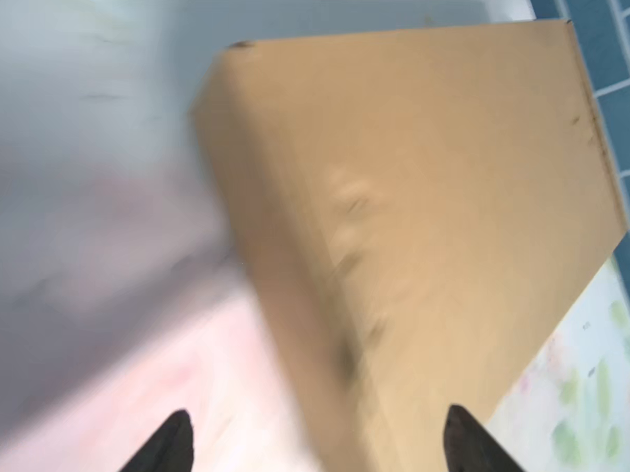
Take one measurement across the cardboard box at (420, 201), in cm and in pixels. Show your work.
Actual size ≈ 15.7 cm
Opposite edges: (370, 34), (485, 419)
Apparent size = √((485 − 370)² + (419 − 34)²) = 402 px
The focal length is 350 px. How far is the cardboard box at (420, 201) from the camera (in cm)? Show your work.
Depth = focal length × actual size / apparent size = 350 × 15.7 / 402 = 13.7 cm
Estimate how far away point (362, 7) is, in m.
0.220
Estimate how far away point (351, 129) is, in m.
0.128
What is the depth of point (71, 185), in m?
0.125
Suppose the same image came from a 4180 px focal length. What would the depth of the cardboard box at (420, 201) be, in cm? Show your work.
Depth = focal length × actual size / apparent size = 4180 × 15.7 / 402 = 163.2 cm
